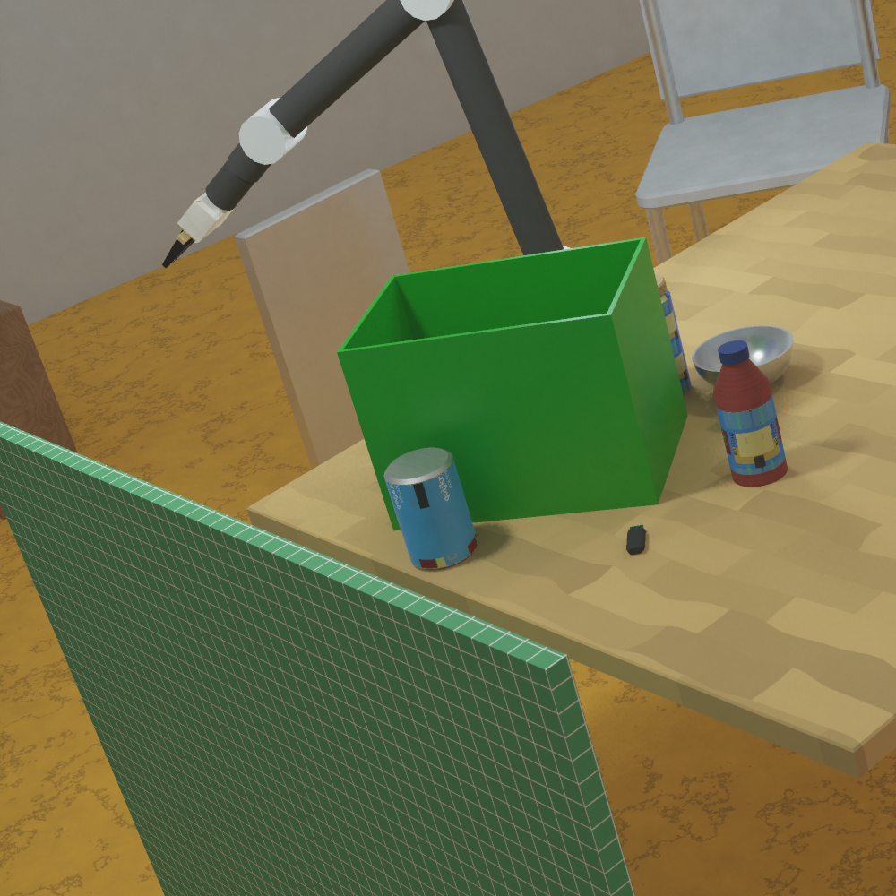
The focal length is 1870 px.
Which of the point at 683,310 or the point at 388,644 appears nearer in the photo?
the point at 388,644

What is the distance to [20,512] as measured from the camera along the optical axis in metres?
1.985

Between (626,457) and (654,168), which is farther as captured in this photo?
(654,168)

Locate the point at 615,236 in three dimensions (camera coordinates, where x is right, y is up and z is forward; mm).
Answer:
(404, 510, 4518)

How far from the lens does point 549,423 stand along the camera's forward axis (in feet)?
6.351

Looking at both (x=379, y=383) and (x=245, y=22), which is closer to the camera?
(x=379, y=383)

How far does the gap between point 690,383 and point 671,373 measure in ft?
0.346

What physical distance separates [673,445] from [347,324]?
4.926ft

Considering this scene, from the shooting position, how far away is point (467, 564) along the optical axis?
1.942 m

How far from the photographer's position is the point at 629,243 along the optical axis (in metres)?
2.027

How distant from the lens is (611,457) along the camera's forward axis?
6.352 feet

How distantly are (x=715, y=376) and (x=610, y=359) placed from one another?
258 mm

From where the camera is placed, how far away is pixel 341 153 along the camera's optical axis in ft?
17.927

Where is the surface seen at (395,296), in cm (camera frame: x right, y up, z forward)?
(-5.9, 17.2, 212.0)

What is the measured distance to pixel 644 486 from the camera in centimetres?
194.3

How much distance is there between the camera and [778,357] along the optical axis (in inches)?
82.08

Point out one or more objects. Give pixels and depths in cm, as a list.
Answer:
- can (431, 508): 191.3 cm
- plug (635, 539): 187.6 cm

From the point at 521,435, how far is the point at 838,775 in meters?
0.824
